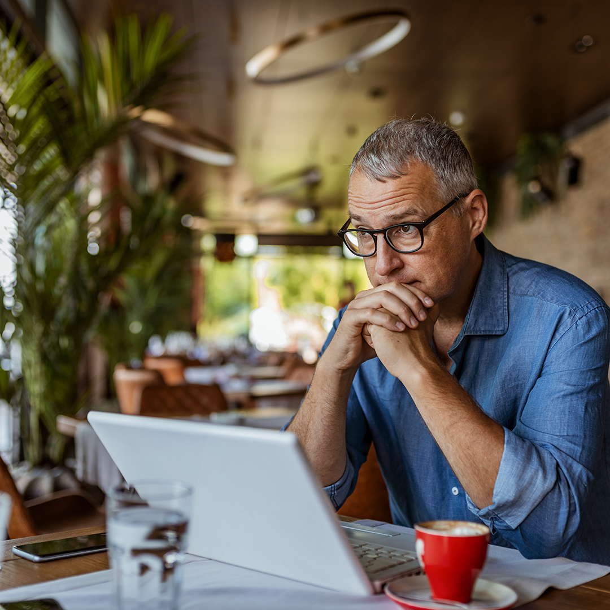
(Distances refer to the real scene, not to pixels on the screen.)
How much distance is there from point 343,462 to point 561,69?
5.95 m

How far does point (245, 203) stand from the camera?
1257 cm

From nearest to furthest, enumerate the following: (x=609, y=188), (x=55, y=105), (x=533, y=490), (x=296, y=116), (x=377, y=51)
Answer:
(x=533, y=490)
(x=55, y=105)
(x=377, y=51)
(x=609, y=188)
(x=296, y=116)

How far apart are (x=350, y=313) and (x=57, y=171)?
7.93 feet

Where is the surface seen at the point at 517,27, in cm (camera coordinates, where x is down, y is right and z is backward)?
(-224, 172, -526)

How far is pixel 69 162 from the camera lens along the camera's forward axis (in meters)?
3.03

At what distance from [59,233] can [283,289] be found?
13.6 m

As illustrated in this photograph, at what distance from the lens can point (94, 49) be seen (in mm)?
3395

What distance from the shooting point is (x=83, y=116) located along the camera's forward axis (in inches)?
120

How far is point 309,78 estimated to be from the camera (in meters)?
5.79

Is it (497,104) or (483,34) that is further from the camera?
(497,104)

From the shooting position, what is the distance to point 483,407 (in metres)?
1.24

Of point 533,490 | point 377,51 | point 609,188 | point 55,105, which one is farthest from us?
point 609,188

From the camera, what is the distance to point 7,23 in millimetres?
3850

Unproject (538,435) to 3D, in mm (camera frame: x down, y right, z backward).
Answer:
(213, 380, -1060)

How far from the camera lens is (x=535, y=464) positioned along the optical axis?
96 cm

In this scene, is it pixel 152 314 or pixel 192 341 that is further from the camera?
pixel 192 341

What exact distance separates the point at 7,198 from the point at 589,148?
20.6 feet

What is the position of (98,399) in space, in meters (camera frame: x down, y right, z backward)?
(0.94, -2.05, -6.48)

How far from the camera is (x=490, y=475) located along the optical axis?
966 millimetres

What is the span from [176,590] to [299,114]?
25.5 ft

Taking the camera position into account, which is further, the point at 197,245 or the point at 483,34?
the point at 197,245

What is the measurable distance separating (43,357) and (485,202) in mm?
2582
